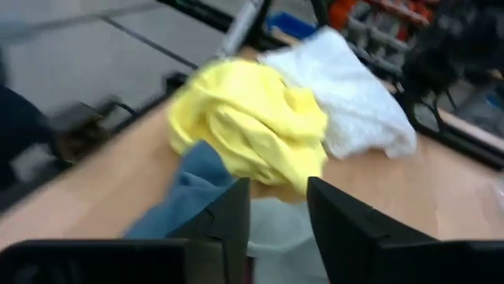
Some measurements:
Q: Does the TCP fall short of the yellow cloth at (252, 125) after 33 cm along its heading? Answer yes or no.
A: No.
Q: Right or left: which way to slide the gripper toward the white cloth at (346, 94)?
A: The answer is right.
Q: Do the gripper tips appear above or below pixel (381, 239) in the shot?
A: In the shot, the gripper tips are above pixel (381, 239).
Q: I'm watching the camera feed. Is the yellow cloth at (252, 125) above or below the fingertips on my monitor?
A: The yellow cloth at (252, 125) appears above the fingertips in the image.
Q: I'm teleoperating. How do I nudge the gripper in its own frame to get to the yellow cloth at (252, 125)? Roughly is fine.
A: You'd move 1 cm to the left, 2 cm down and 16 cm forward.
